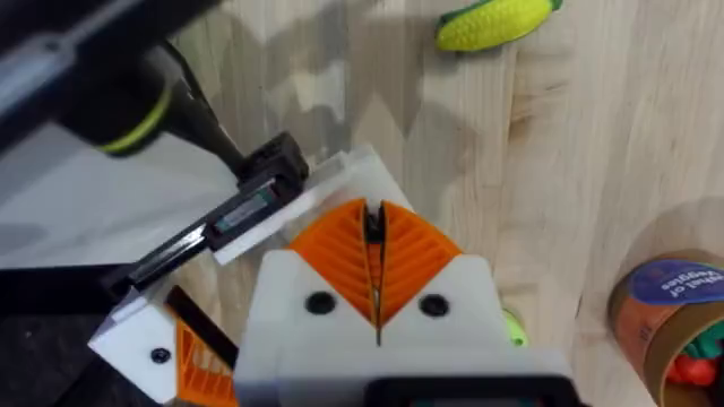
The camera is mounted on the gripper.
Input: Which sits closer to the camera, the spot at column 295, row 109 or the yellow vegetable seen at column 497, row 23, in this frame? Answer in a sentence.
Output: Comparing the spot at column 295, row 109 with the yellow vegetable seen at column 497, row 23, the nearer to the camera is the yellow vegetable seen at column 497, row 23.
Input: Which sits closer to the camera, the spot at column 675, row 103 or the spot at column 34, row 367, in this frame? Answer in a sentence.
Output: Comparing the spot at column 675, row 103 with the spot at column 34, row 367, the nearer to the camera is the spot at column 675, row 103.
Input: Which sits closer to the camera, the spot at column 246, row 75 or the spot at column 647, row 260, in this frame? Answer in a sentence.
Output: Comparing the spot at column 246, row 75 with the spot at column 647, row 260, the nearer to the camera is the spot at column 246, row 75.
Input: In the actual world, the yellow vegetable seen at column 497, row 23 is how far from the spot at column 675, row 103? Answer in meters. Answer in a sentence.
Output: The yellow vegetable seen at column 497, row 23 and the spot at column 675, row 103 sit about 0.182 metres from each other.
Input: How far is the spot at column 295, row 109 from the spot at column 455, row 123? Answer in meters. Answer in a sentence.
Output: The 3D distance between the spot at column 295, row 109 and the spot at column 455, row 123 comes to 0.136 metres.
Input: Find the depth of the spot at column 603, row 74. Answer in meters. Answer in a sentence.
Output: The distance between the lens and the spot at column 603, row 74 is 0.341 metres.
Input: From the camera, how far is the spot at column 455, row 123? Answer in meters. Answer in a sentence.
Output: From where the picture was taken, the spot at column 455, row 123 is about 0.354 metres away.
